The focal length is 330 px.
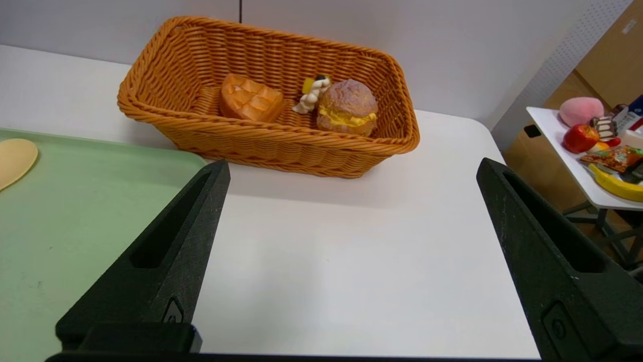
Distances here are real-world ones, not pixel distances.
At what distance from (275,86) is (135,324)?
0.436 m

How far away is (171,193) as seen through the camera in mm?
339

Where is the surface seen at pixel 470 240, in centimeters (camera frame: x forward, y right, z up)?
(37.9, 17.0, -6.3)

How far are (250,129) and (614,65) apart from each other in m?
3.337

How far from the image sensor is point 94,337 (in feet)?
0.199

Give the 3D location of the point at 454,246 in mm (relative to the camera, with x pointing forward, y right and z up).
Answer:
(368, 147, -69)

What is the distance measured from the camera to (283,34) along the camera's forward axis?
42.7 cm

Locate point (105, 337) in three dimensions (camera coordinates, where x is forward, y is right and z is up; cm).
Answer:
(6.1, -4.1, -2.8)

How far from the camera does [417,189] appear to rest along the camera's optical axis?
41.6cm

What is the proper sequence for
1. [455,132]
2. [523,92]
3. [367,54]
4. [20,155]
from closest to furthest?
[20,155]
[367,54]
[455,132]
[523,92]

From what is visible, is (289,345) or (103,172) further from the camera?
(103,172)

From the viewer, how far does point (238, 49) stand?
434 mm

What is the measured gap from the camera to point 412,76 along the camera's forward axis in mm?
491

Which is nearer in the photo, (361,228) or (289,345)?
(289,345)

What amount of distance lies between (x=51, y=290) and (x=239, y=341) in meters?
0.155

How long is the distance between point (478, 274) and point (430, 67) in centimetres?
29.9

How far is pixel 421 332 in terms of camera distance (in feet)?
0.966

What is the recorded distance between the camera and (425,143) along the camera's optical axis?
1.582 ft

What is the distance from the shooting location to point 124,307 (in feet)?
0.222

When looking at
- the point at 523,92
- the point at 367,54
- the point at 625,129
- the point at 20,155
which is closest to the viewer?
the point at 20,155

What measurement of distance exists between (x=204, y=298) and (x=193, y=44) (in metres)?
0.319

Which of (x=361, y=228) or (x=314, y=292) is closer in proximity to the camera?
(x=314, y=292)

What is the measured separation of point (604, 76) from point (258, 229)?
11.222 ft
